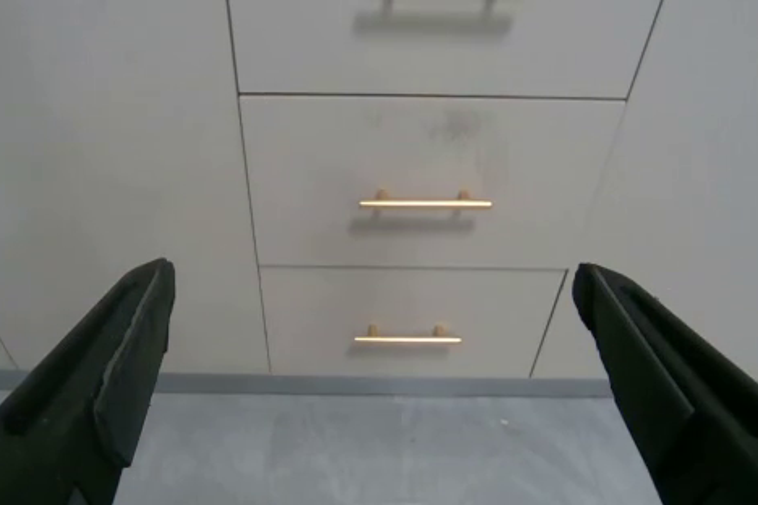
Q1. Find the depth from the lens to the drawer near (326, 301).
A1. 73 cm.

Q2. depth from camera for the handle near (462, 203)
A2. 61 cm.

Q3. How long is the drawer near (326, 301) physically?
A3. 40 cm.

